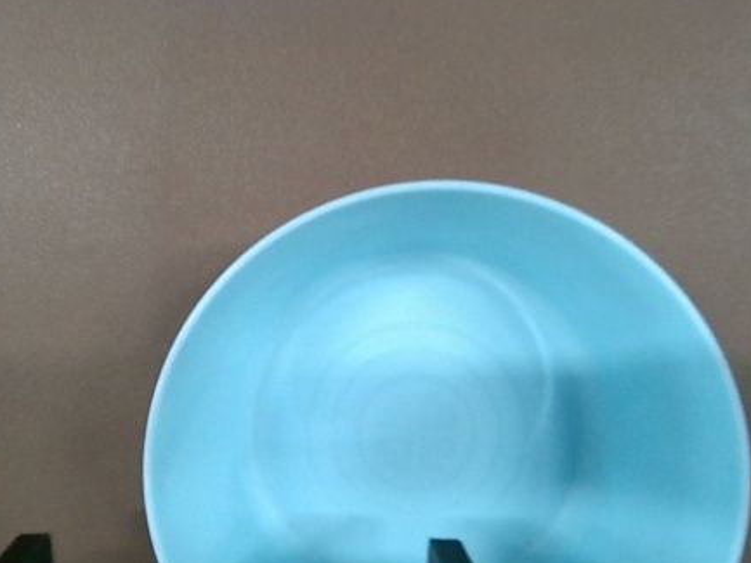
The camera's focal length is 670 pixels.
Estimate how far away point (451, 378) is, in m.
0.17
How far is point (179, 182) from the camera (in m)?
0.18
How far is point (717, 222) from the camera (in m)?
0.17
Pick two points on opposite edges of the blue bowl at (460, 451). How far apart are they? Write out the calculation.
Physical size ≈ 11.9 cm
Opposite edges: (144, 453), (750, 453)
Apparent size = 750 − 144 = 606 px
